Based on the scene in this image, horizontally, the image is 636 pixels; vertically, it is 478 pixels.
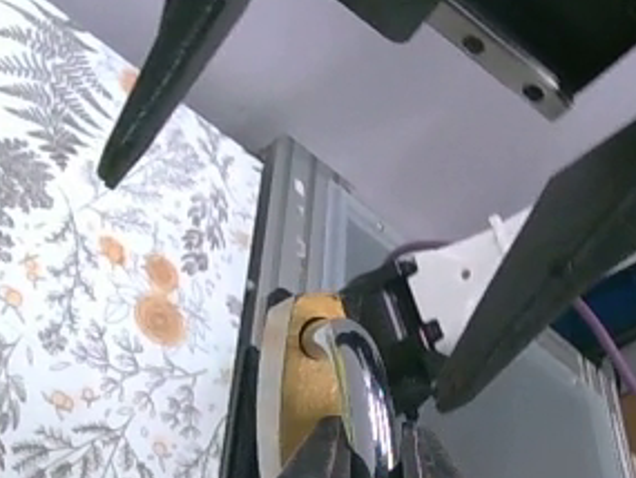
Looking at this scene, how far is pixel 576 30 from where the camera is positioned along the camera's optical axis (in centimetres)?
21.6

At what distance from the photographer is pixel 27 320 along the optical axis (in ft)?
1.701

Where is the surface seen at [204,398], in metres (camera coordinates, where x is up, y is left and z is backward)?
(-0.107, 0.075, -0.583)

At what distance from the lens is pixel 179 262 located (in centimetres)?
64.1

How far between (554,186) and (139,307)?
417mm

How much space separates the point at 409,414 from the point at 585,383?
557mm

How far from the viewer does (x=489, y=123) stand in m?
0.822

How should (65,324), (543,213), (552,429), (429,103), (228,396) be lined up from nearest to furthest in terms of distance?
1. (543,213)
2. (65,324)
3. (228,396)
4. (429,103)
5. (552,429)

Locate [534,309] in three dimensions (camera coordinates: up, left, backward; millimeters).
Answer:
(-15, -46, -184)

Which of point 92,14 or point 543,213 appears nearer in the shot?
point 543,213

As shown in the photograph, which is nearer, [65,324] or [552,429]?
[65,324]

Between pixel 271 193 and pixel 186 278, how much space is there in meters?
0.163

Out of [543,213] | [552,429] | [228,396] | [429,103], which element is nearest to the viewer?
[543,213]

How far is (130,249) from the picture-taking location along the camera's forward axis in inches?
24.17

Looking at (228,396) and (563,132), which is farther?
(563,132)

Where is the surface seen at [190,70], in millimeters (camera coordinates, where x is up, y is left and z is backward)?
(33, 25, -179)

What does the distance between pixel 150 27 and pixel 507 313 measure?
0.622 meters

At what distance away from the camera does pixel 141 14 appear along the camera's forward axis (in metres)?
0.747

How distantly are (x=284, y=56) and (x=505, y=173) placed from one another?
0.245 metres

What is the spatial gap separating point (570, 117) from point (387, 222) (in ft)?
0.689

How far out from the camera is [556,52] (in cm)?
22.2

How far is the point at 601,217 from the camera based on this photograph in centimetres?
17.9

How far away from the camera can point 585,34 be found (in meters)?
0.215
